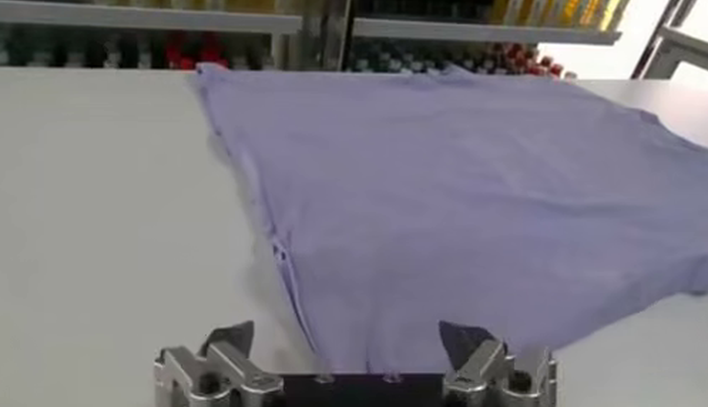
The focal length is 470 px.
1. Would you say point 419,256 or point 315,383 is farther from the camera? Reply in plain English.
Point 419,256 sits farther back.
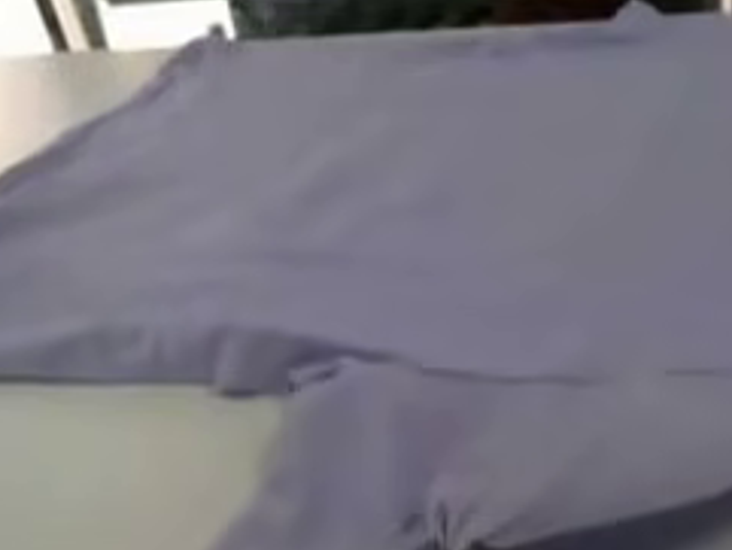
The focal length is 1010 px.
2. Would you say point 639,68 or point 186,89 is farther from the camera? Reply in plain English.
Point 186,89 sits farther back.
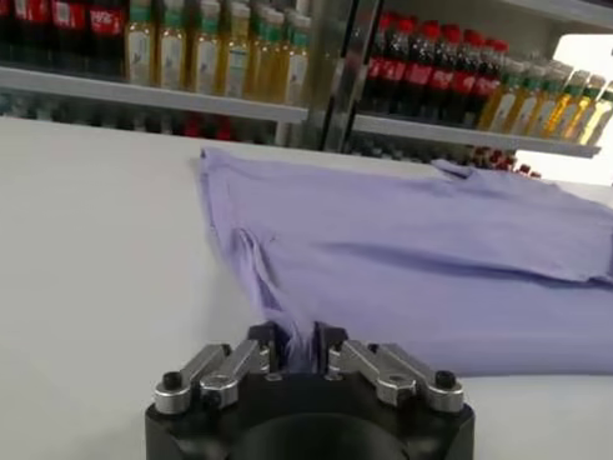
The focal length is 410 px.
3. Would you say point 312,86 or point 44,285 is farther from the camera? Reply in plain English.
Point 312,86 sits farther back.
